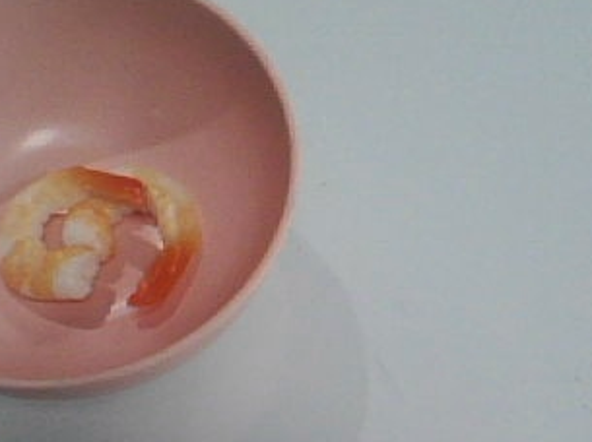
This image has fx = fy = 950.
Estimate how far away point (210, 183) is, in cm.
30.9
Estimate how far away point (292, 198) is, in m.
0.260
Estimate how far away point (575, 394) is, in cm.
30.8
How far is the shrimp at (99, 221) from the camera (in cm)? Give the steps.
True span ≈ 3.7 cm
Opposite edges: (94, 286), (103, 172)
Apparent span = √((103 - 94)² + (286 - 172)²) = 114 px
Depth = focal length × true span / apparent span = 950 × 3.7 / 114 = 30.8 cm
